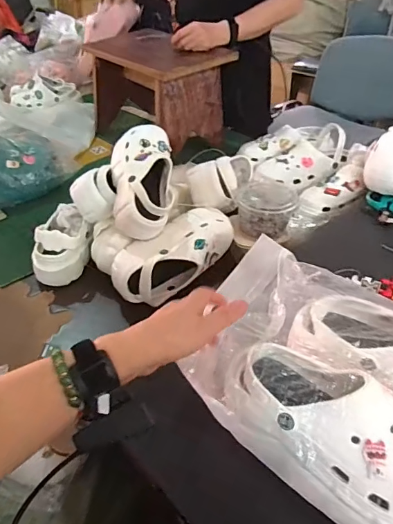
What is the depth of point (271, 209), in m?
0.793
